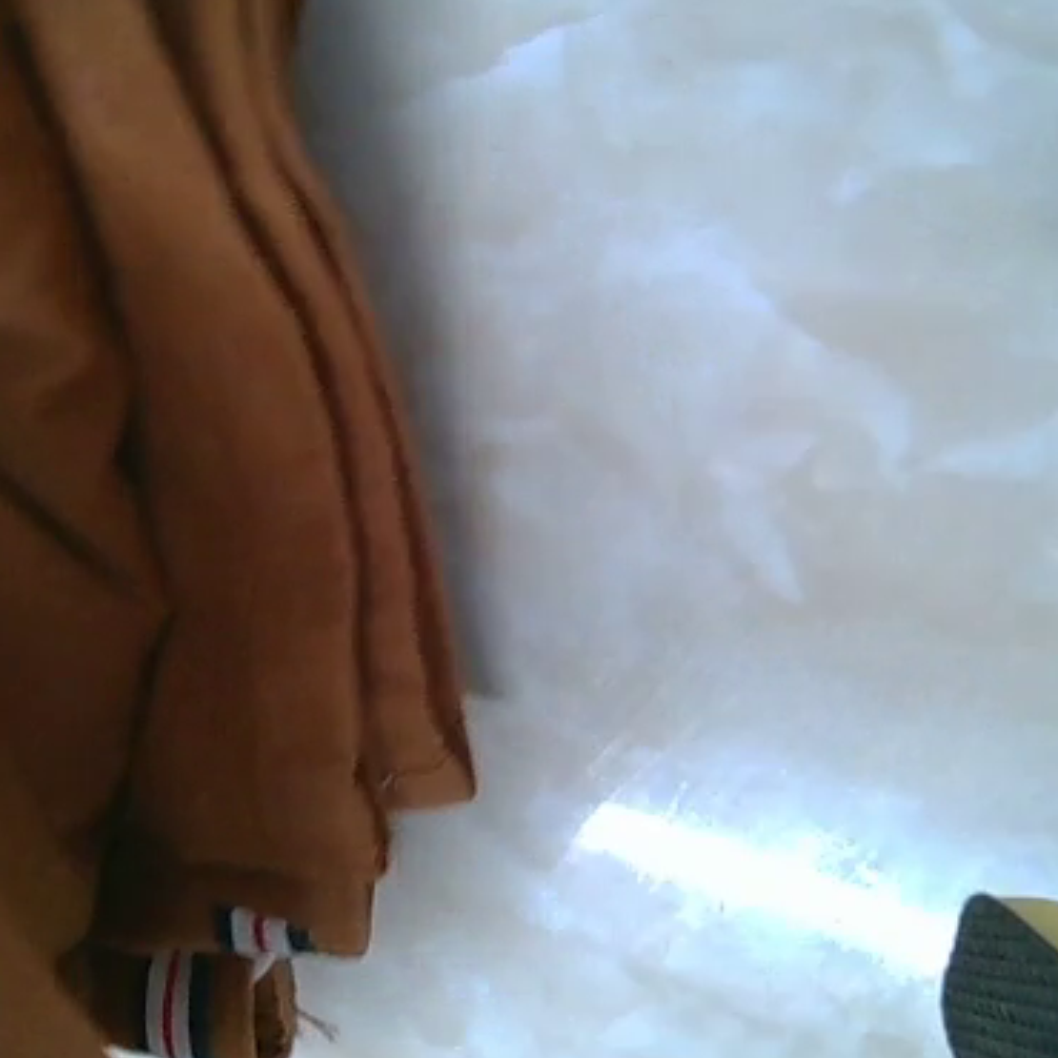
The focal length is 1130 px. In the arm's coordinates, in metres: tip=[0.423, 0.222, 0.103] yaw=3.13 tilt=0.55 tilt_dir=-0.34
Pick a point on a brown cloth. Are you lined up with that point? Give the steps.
Brown cloth: pixel (24, 601)
Spot straight below the gripper: (778, 612)
Offset right in the image ≈ -0.110 m
Offset up in the image ≈ -0.003 m
Image right, in the arm's axes = (cos(yaw), sin(yaw)) = (cos(3.13), sin(3.13)) = (-1.000, 0.012)
Image up, in the arm's axes = (-sin(yaw), cos(yaw)) = (-0.012, -1.000)
Move = offset right × image right + offset up × image up = -0.110 × (-1.000, 0.012) + (-0.003) × (-0.012, -1.000) = (0.110, 0.002) m
New position = tip + move = (0.423, 0.222) + (0.110, 0.002) = (0.533, 0.224) m
Length of the move = √(0.110² + 0.002²) = 0.110 m
Lined up (within 0.02 m)? 0.110 ≥ 0.02, so no
